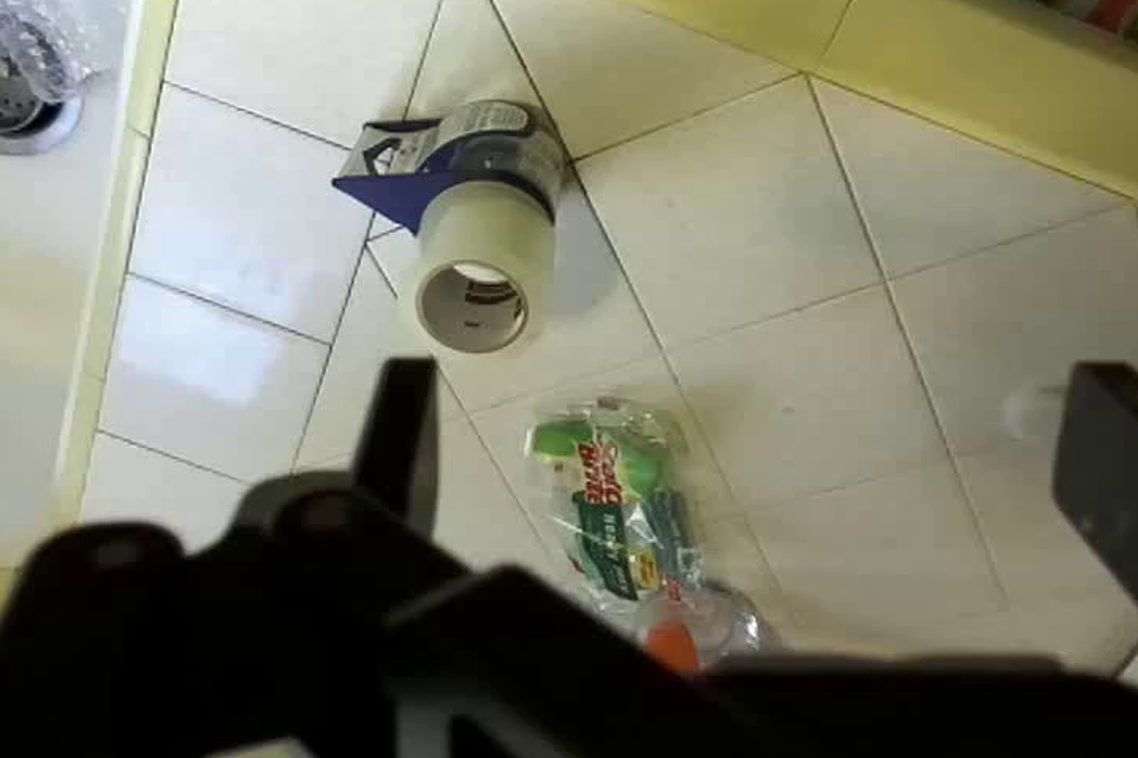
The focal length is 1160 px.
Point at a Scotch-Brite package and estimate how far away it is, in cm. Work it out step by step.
Pixel: (603, 442)
Endpoints: (548, 520), (676, 487)
Size in the image = sqrt((676 - 548)^2 + (520 - 487)^2) = 132 px
Actual size ≈ 6.9 cm
Depth = focal length * actual size / size in the image = 1160 * 6.9 / 132 = 60.6 cm
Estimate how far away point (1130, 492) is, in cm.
14.1
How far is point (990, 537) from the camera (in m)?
0.596
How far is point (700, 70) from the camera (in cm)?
48.8
